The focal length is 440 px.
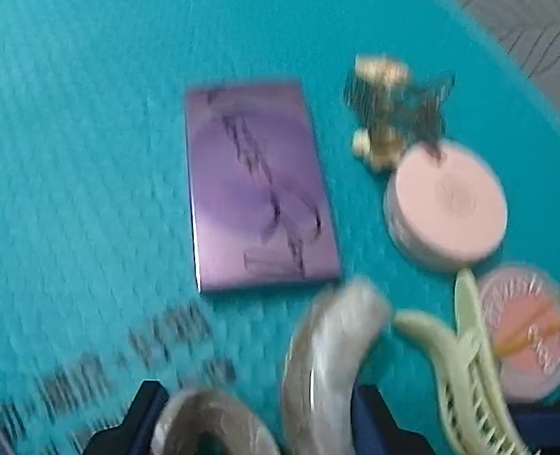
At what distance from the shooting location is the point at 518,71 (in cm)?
22.0

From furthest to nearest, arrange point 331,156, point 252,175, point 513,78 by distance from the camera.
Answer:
point 513,78
point 331,156
point 252,175

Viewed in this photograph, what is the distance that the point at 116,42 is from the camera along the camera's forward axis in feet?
0.634

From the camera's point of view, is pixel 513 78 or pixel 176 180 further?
pixel 513 78

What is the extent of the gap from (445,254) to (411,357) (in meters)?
0.040

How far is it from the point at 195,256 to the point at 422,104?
11.1cm

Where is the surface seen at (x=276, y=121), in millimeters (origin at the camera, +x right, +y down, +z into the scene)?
(-1, -42, 168)

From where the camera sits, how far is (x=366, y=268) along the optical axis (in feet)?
0.535

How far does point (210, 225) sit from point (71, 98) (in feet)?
0.324

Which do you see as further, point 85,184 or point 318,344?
point 85,184

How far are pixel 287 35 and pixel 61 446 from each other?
20.8 centimetres

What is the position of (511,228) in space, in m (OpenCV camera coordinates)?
(0.106, -0.002, 0.178)

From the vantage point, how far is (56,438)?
0.123 m

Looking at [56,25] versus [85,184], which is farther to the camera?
[56,25]

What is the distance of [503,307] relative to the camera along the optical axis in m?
0.153

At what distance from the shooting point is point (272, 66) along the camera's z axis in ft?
0.646

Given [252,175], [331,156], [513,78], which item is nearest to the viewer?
[252,175]

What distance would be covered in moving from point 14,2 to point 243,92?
16.4 cm

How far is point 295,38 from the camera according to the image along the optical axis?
20.6cm

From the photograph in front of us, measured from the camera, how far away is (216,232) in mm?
146

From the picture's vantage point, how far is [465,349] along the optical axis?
13.5 cm

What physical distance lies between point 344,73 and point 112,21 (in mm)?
122

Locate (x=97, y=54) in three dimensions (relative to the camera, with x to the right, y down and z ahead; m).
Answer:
(-0.088, -0.088, 0.189)
